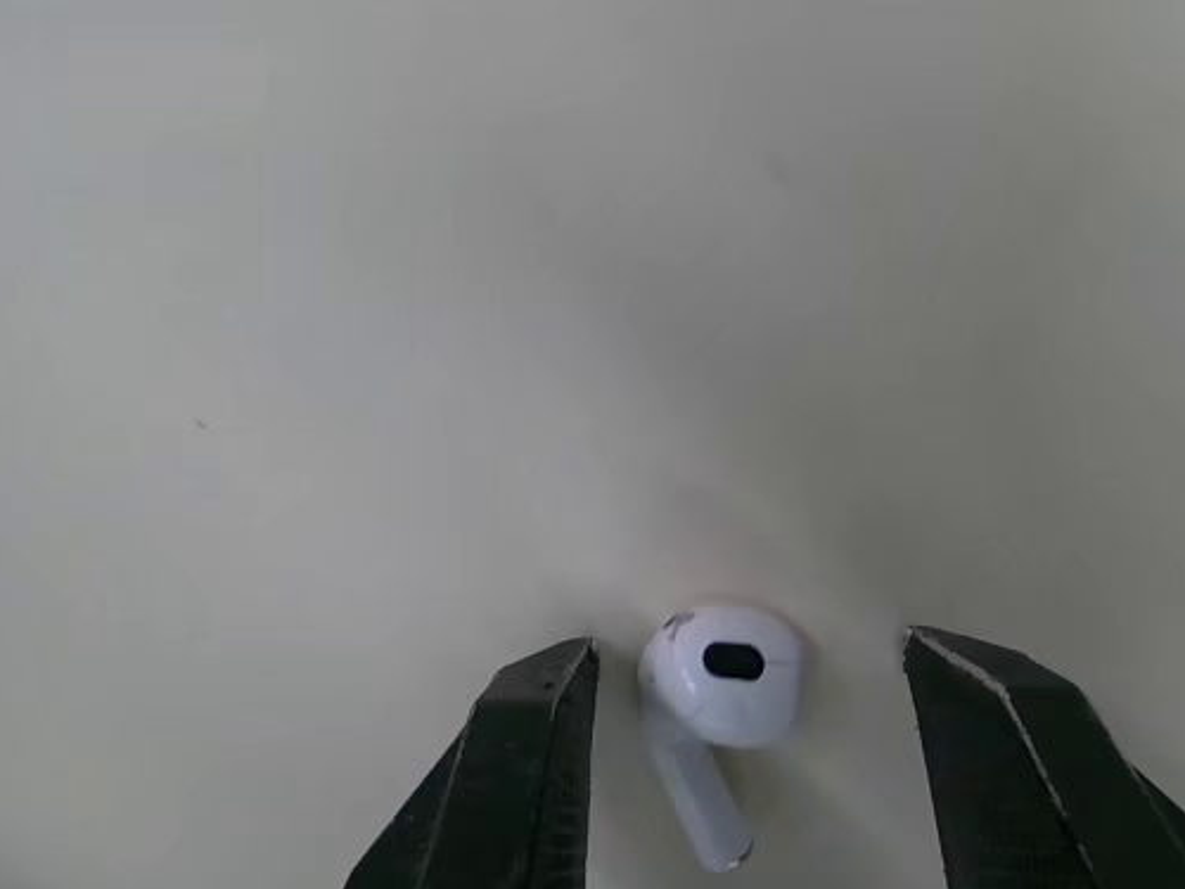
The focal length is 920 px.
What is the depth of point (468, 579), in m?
0.105
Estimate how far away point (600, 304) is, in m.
0.095
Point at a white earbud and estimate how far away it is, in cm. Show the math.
Position in the image: (719, 674)
Opposite edges: (721, 608), (721, 871)
Apparent size = 871 - 608 = 263 px
True size ~ 3.1 cm
Distance = focal length * true size / apparent size = 920 * 3.1 / 263 = 10.8 cm
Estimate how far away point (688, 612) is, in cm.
10.2
